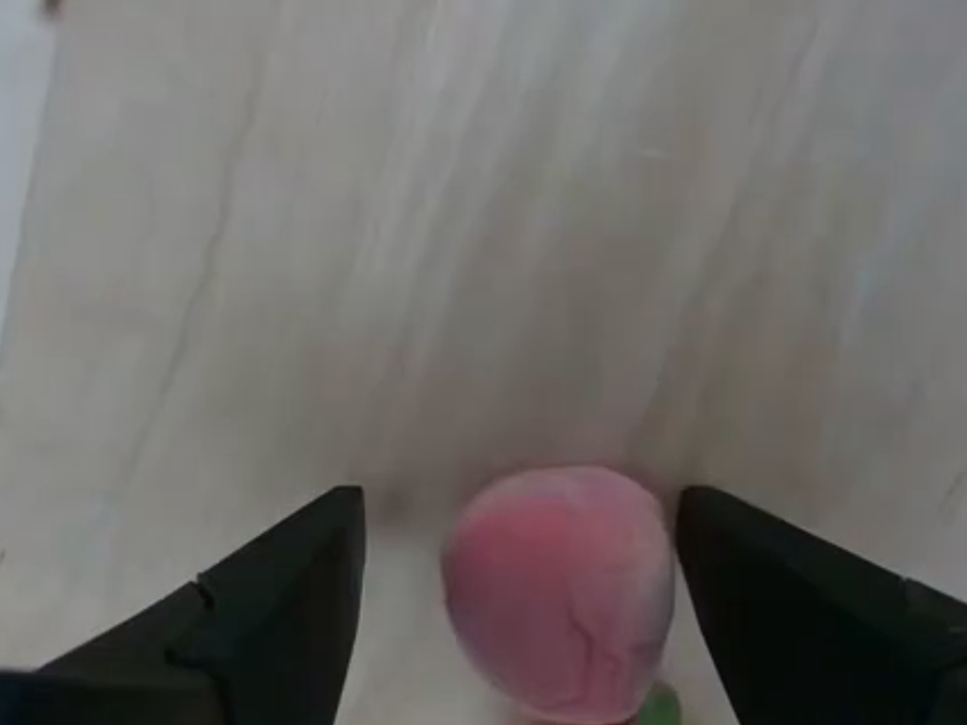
* **the pink toy fruit at [559, 559] span across:** 28 millimetres.
* **camera-to-pink toy fruit at [559, 559] distance:** 89 millimetres.
